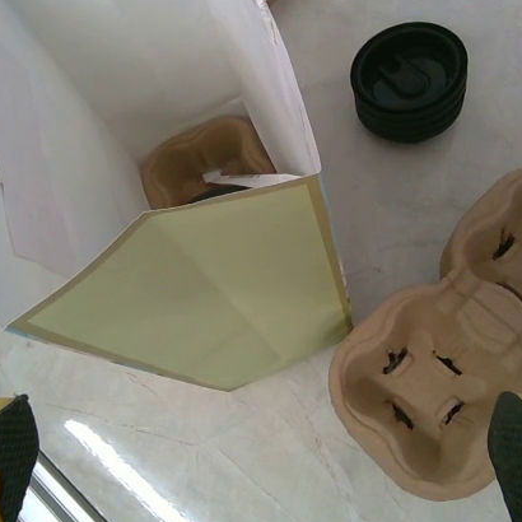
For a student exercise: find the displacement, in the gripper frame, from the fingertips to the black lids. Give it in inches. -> right by 4.9, up by 0.1, forward by 14.0
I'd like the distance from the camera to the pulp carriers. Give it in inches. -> 11.3
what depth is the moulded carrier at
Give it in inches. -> 17.8
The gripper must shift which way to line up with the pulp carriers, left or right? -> right
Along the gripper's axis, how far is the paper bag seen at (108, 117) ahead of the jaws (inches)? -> 12.3
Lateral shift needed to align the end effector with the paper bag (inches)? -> left by 4.5
